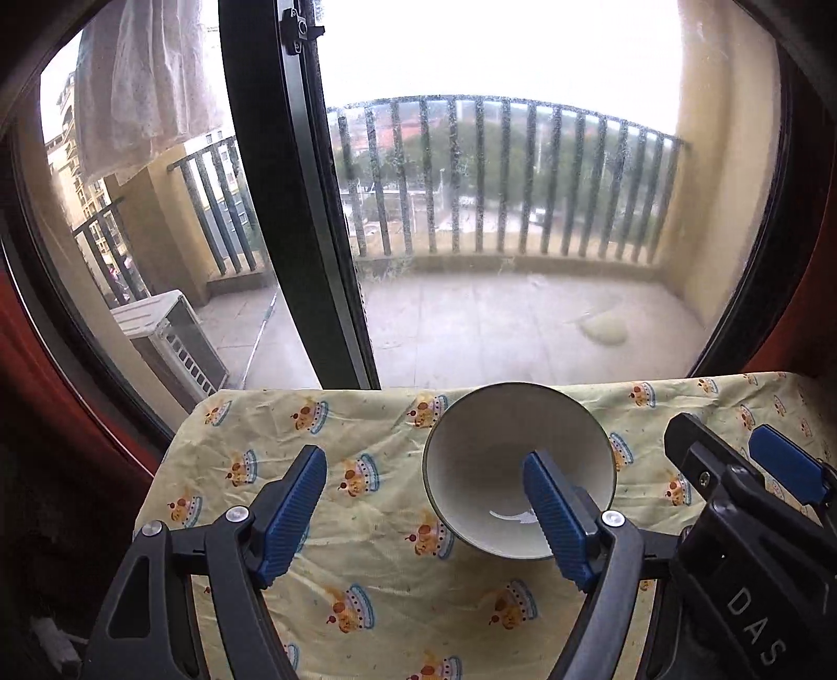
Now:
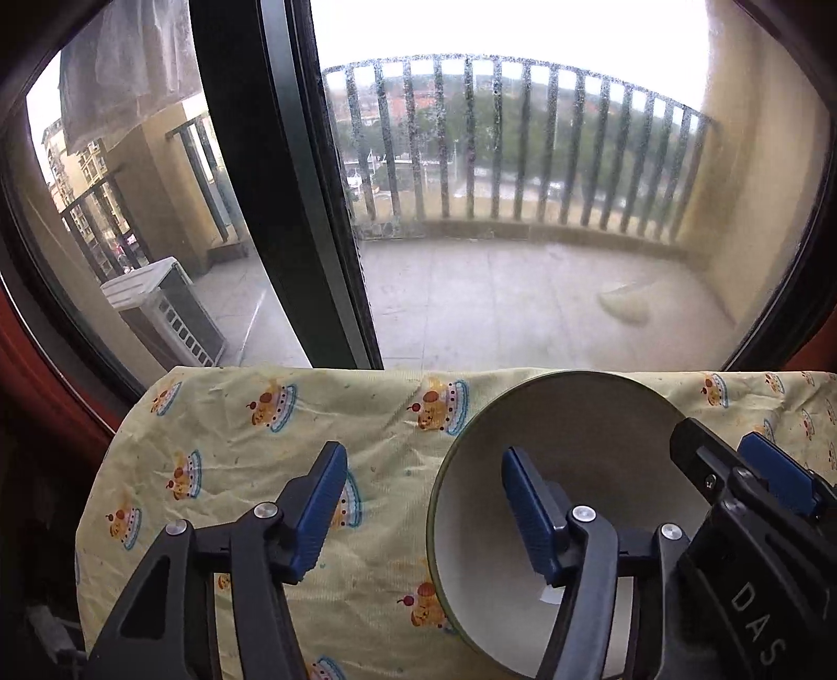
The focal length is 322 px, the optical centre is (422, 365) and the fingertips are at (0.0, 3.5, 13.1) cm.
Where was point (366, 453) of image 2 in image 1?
[380, 443]
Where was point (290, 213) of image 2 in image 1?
[303, 248]
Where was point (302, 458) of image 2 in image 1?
[335, 451]
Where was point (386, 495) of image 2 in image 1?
[396, 469]
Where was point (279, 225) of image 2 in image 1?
[294, 259]
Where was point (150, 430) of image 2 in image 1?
[207, 437]
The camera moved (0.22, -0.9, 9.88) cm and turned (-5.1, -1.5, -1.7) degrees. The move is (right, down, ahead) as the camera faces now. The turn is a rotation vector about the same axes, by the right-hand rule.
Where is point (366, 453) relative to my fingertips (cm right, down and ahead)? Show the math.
In image 1: (380, 443)
Lens distortion: small
Without the rotation = (380, 443) rotated by (5.1, 1.5, 1.7) degrees = (387, 412)
Parallax in y = 412 - 453 = -41 px
Pixels from centre = 412 - 365 = 47 px
Depth = (focal length * move down - pixels from centre * move ahead) / parallax = (322 * (-0.9) - 47 * 9.88) / (-41) = (-289.8 - 464.36) / (-41) = -754.16 / (-41) = 18.4 cm
Right of the camera: about -3.3 cm
Down from the camera: about 5.2 cm
From the fingertips = (right, down, depth) - fingertips = (-3.3, 5.2, 18.4) - (0.0, 3.5, 13.1) = (-3.3, 1.7, 5.3) cm
If I closed now, would that point be between the fingertips? no
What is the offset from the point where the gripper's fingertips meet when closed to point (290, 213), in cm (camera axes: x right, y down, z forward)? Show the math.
In image 1: (303, 248)
Lens distortion: too large to triangulate
Depth by eye: about 25.2 cm
Right of the camera: about -12.0 cm
Down from the camera: about -13.9 cm
From the fingertips = (right, down, depth) - fingertips = (-12.0, -13.9, 25.2) - (0.0, 3.5, 13.1) = (-12.0, -17.4, 12.1) cm
If I closed now, would that point be between the fingertips? no
